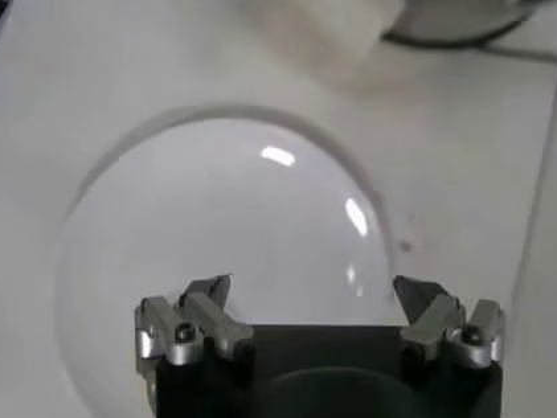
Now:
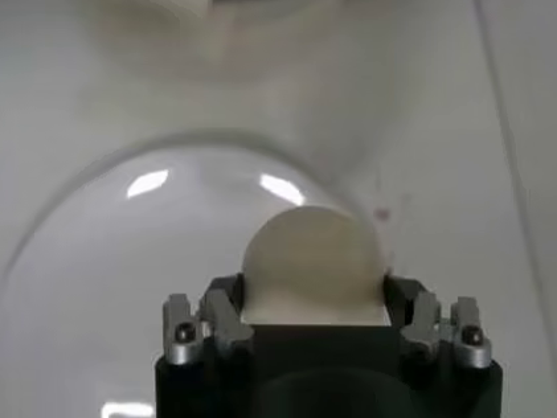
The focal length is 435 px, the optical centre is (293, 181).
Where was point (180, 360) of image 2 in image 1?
on the gripper
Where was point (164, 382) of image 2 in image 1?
on the gripper
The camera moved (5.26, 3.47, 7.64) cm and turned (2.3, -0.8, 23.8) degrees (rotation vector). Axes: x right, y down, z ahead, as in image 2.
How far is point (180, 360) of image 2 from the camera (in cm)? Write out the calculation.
Same point in image 1: it moves with the camera, so can't triangulate
Depth by eye ≈ 13.8 cm
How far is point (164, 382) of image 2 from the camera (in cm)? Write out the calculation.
Same point in image 1: it moves with the camera, so can't triangulate
Depth by eye ≈ 13.3 cm
